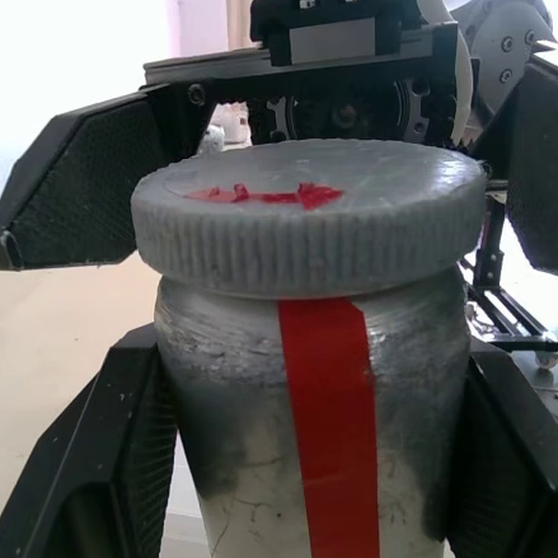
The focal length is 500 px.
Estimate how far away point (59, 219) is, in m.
0.072
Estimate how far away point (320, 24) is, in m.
0.108
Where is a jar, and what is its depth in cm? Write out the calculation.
Position in the image: (235, 506)
Edges: (167, 373), (467, 373)
Span in the image = 467 - 167 = 300 px
Real span ≈ 4.1 cm
Depth = focal length × real span / span in the image = 500 × 4.1 / 300 = 6.8 cm
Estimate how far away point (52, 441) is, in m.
0.065
